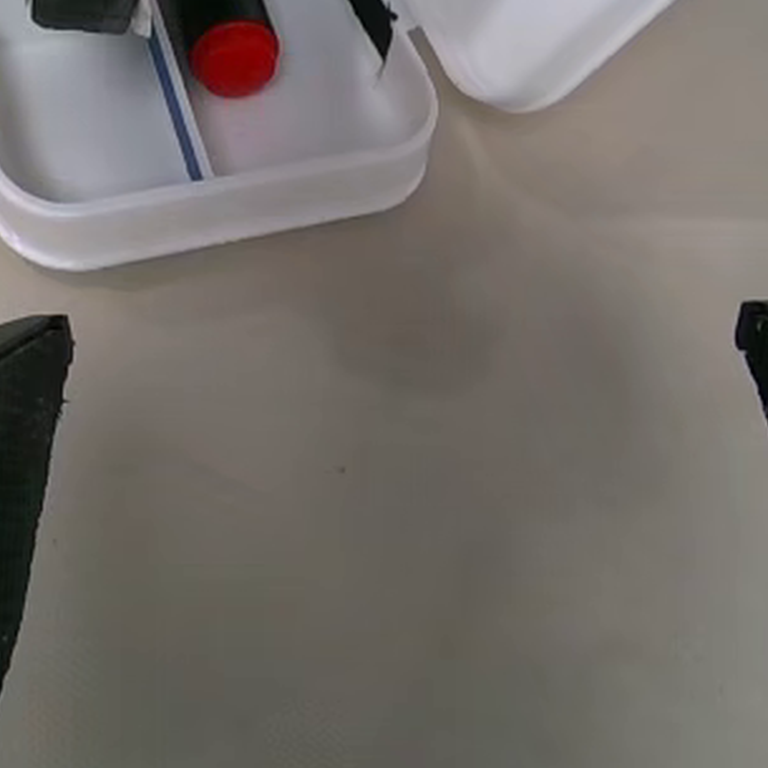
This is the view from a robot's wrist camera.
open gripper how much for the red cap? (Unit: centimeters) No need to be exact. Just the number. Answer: 2
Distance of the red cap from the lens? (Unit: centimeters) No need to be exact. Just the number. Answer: 20
